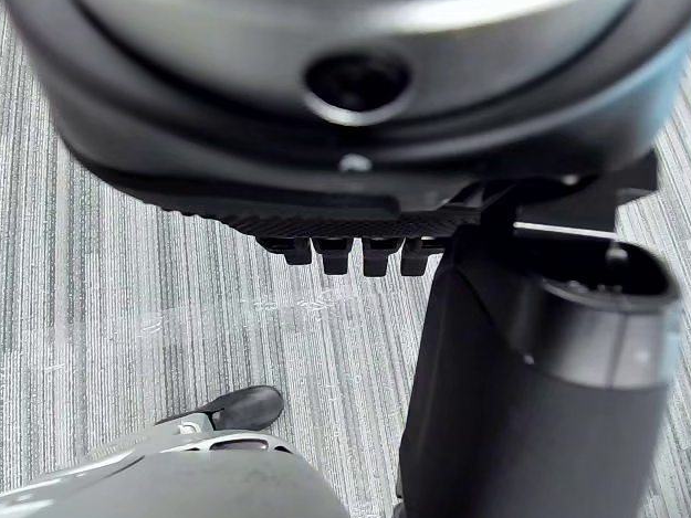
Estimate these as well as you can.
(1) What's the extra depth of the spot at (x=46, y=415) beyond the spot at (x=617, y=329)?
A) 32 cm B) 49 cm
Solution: B)
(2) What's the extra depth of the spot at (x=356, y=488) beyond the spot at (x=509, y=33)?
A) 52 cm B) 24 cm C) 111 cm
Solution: A)
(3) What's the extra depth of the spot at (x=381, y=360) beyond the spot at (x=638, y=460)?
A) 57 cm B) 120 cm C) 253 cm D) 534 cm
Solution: A)
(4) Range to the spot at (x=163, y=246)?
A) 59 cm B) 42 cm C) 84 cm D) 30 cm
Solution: A)
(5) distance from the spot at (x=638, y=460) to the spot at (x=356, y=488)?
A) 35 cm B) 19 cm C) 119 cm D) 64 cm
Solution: D)
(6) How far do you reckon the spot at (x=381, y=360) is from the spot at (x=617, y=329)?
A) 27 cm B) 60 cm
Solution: B)
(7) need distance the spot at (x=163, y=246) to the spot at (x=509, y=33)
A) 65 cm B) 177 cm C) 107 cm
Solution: A)
